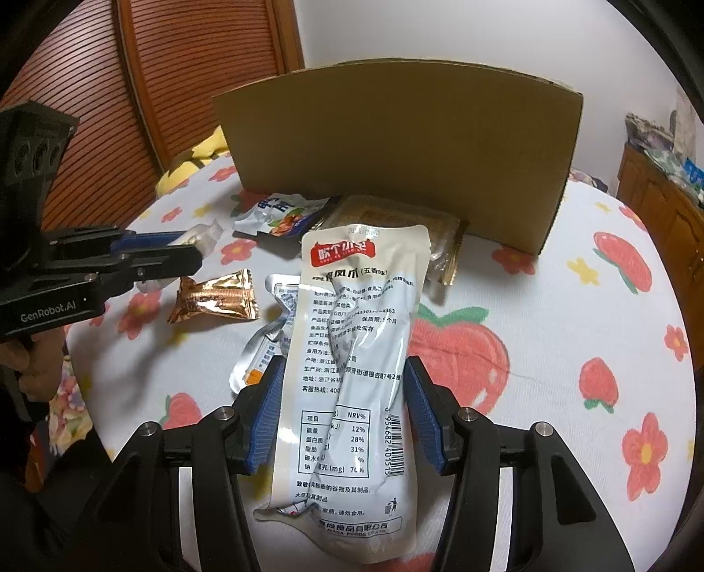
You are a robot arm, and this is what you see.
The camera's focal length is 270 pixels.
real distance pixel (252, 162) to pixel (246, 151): 14 millimetres
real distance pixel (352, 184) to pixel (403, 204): 49 millimetres
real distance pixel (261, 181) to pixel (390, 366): 236 millimetres
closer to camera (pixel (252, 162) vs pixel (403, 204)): pixel (403, 204)
